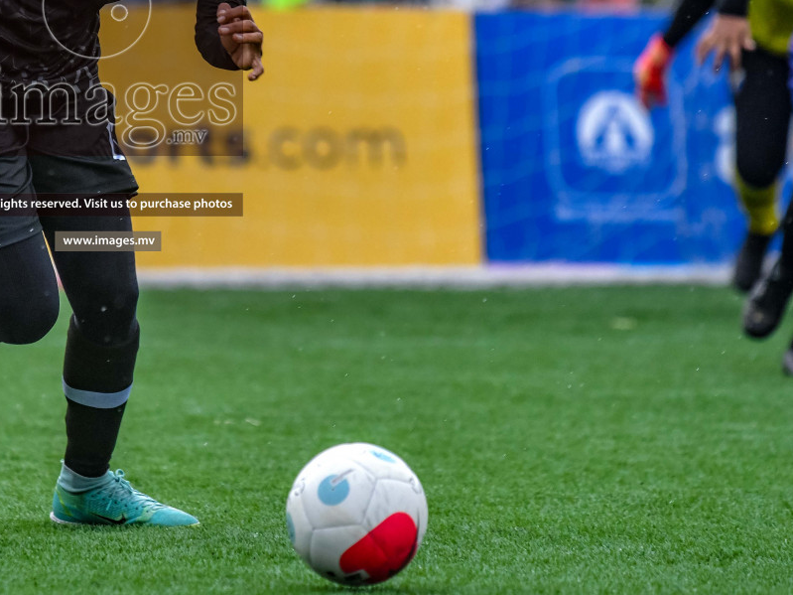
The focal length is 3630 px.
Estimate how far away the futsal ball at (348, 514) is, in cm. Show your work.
Edge pixels: (356, 442), (356, 585)
Actual size ≈ 27.0 cm
Size in the image = 585 - 442 = 143 px
Distance from the camera = focal length × actual size / size in the image = 3630 × 27.0 / 143 = 685.4 cm
